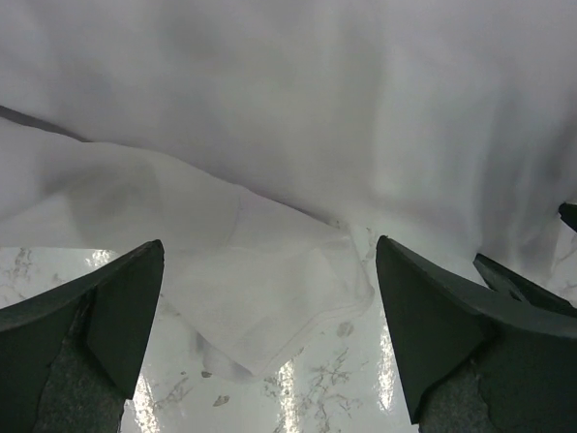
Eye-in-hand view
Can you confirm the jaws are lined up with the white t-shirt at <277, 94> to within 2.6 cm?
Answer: yes
